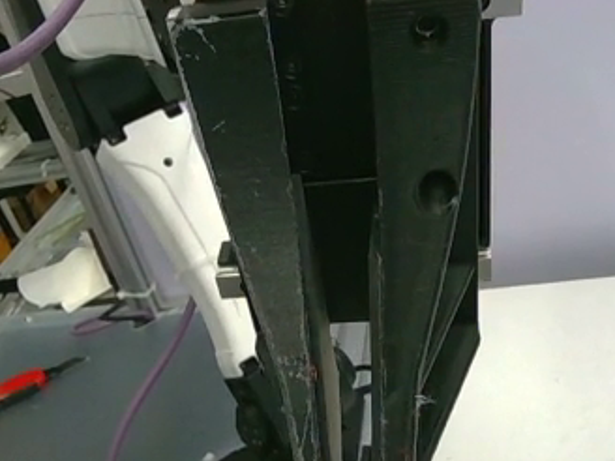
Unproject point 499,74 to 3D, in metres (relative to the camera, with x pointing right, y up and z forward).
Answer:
(0.181, 0.148, 0.703)

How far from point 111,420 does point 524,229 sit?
47.2cm

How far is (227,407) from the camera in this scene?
0.717 metres

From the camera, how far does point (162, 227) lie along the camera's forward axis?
0.520m

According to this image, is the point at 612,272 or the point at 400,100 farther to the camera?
the point at 612,272

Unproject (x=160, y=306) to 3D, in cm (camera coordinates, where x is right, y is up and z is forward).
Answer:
(-17.7, -9.2, 88.6)

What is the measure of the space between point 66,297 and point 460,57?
35.23 inches

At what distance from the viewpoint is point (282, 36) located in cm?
16.0

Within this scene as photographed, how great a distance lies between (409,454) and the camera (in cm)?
14.7

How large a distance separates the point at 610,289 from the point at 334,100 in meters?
0.644

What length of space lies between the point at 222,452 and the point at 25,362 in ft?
1.069

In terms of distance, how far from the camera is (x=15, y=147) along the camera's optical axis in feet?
4.714

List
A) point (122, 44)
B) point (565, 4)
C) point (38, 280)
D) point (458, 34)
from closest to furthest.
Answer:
point (458, 34)
point (122, 44)
point (565, 4)
point (38, 280)

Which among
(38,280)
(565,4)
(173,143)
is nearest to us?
(173,143)

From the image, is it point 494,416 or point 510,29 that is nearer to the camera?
point 494,416

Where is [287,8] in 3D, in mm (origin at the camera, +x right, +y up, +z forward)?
(-4, 47, 156)

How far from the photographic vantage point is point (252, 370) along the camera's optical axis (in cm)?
51.0

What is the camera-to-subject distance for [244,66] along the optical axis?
15.4 centimetres

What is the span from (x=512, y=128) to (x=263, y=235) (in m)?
0.618

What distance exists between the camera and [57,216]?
1.183m

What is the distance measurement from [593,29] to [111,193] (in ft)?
1.703

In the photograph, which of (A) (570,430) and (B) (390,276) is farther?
(A) (570,430)

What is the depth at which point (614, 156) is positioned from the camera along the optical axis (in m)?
0.731
